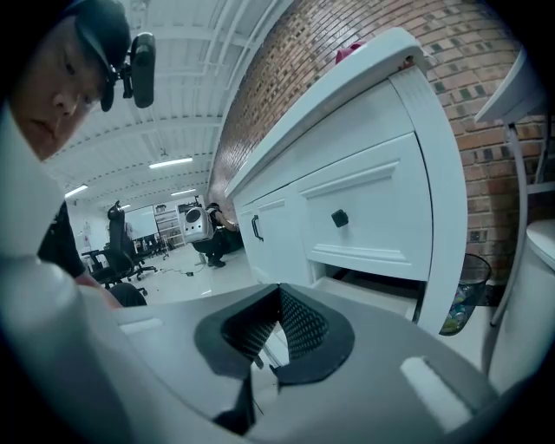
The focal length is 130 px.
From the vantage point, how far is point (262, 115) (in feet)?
3.63

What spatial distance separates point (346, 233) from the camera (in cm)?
24.5

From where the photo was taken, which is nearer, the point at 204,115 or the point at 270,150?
the point at 270,150

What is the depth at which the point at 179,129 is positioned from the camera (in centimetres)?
226.9

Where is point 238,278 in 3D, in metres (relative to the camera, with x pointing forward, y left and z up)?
(1.462, 0.495, -0.707)

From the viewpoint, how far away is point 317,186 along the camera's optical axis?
269 millimetres

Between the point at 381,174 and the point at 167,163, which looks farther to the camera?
the point at 167,163

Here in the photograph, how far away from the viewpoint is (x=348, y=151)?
19.5 cm

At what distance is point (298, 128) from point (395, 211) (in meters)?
0.24

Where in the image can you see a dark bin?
(460, 304)

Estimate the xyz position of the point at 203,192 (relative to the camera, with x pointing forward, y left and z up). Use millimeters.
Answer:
(5059, 3223, 1194)

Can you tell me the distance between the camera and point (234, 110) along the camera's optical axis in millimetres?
1624

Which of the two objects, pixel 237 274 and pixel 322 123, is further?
pixel 237 274

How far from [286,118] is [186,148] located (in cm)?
430.5

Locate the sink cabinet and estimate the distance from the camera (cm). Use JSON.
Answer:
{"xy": [373, 192], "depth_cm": 18.1}

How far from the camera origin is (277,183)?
39.3 cm

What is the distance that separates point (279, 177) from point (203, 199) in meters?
5.64

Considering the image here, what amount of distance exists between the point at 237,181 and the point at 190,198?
5.37 meters

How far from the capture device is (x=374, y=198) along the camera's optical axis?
18.3 centimetres
